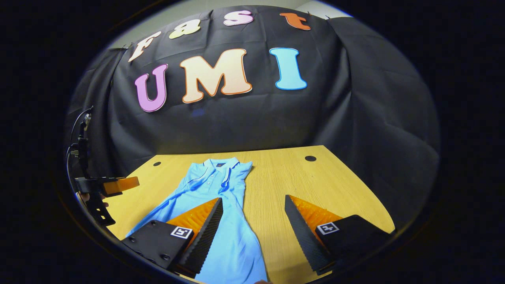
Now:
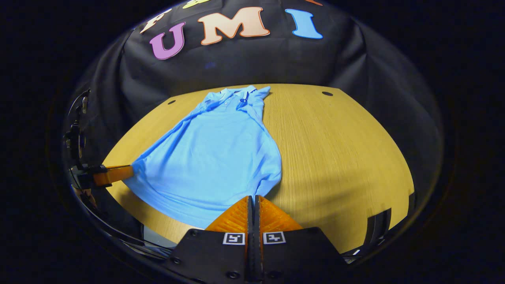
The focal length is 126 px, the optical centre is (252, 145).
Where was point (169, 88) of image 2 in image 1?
[155, 146]
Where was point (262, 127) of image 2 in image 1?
[243, 220]
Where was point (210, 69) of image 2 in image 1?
[192, 133]
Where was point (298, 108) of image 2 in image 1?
[279, 189]
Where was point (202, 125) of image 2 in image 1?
[187, 208]
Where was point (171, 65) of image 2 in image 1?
[155, 121]
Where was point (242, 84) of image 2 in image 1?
[226, 151]
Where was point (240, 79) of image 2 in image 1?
[222, 145]
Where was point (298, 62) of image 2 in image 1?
[281, 125]
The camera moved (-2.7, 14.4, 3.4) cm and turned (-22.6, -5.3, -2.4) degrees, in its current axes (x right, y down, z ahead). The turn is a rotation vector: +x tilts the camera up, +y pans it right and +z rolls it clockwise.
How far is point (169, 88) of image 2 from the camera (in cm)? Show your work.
In image 1: (155, 146)
Lens distortion: too large to triangulate
Estimated depth ≈ 59.4 cm
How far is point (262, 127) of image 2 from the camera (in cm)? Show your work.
In image 1: (243, 220)
Lens distortion: too large to triangulate
Estimated depth ≈ 30.1 cm
